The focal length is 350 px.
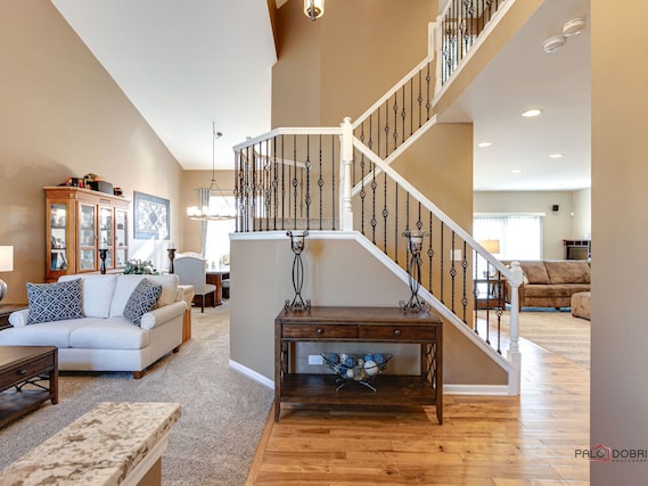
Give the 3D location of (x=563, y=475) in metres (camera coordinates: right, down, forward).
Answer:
(1.40, 1.36, 2.08)

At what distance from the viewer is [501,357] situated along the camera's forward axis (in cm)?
312

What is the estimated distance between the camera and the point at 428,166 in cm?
425

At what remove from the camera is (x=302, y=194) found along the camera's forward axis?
16.1 feet

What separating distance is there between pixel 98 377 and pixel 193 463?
1957mm

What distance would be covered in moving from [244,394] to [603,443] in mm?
2527

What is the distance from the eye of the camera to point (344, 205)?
10.4ft

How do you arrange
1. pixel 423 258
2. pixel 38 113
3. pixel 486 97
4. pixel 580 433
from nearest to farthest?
pixel 580 433 → pixel 486 97 → pixel 423 258 → pixel 38 113

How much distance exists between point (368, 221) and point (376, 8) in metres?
3.03

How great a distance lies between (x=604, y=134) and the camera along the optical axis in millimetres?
1429

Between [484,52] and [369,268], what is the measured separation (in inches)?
78.2

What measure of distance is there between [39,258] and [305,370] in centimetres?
431

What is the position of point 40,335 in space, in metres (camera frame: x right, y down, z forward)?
(-2.75, 0.89, 3.39)

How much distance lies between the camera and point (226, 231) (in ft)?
30.8

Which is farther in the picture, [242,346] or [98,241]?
[98,241]

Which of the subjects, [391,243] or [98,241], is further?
[98,241]

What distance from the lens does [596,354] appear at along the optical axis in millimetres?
1476

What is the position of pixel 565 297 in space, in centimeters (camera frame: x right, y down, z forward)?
(459, 104, 678)

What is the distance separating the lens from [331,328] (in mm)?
2653

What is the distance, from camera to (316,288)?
3136 millimetres

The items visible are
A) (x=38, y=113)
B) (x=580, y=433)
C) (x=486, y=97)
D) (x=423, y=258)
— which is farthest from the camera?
(x=38, y=113)

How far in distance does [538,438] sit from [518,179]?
6719mm
